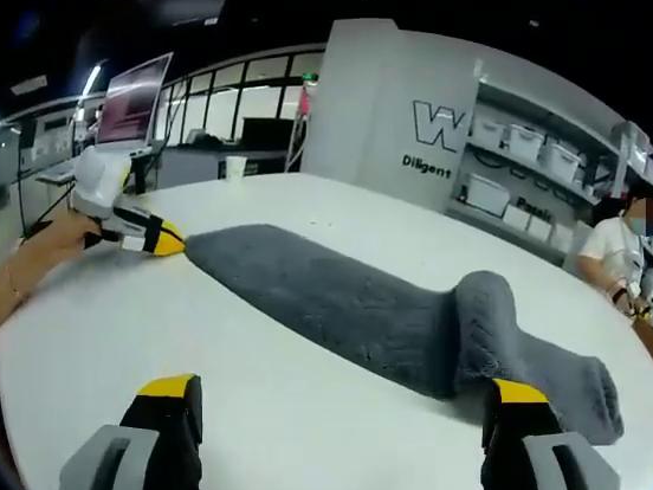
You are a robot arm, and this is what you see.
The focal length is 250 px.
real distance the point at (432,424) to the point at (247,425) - 0.139 metres
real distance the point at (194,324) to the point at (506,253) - 0.825 metres
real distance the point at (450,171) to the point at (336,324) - 2.550 metres
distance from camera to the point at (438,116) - 2.183 metres
